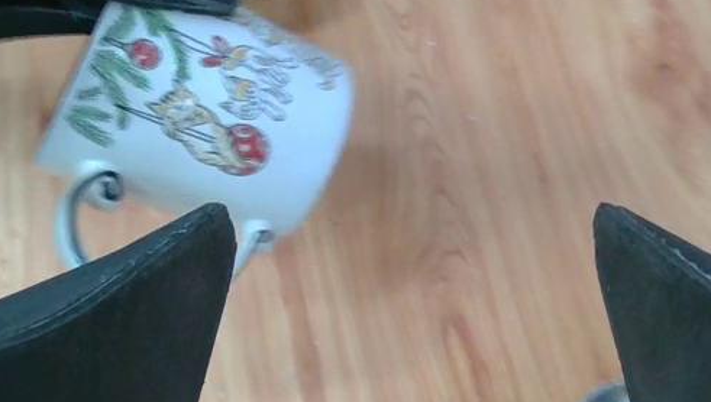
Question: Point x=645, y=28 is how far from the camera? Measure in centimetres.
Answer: Approximately 41.9 cm

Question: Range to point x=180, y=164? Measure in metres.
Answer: Approximately 0.256 m

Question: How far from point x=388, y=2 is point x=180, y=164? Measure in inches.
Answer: Approximately 10.0 in

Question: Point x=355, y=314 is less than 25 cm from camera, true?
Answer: No

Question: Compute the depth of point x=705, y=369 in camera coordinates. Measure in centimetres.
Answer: Approximately 9.3 cm

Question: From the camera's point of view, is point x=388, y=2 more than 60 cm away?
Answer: No

